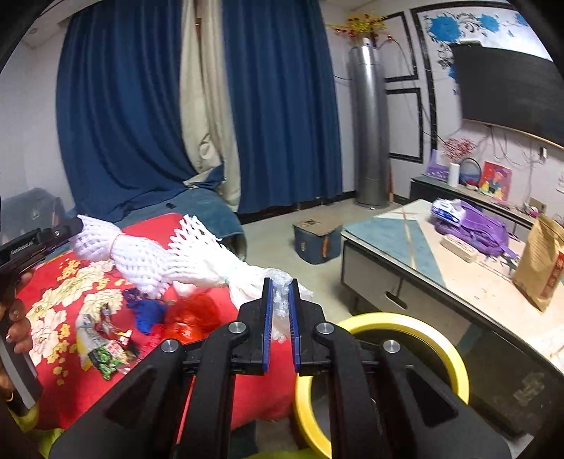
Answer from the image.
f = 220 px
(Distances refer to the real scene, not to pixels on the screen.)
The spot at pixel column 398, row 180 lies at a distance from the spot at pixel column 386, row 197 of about 0.248 m.
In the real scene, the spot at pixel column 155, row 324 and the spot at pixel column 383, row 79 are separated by 2.563 m, point to point.
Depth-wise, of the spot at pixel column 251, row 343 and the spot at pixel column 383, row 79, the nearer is the spot at pixel column 251, row 343.
